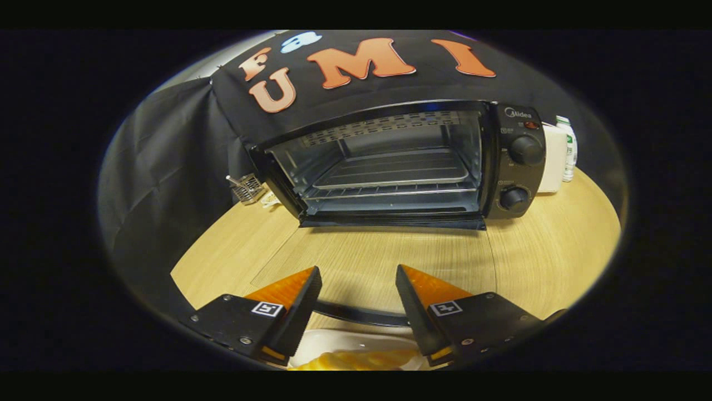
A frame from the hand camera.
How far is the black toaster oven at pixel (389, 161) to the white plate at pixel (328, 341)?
Around 31.9 centimeters.
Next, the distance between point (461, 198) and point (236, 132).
Around 130.0 centimeters.
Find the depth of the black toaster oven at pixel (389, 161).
Around 31.3 centimeters.
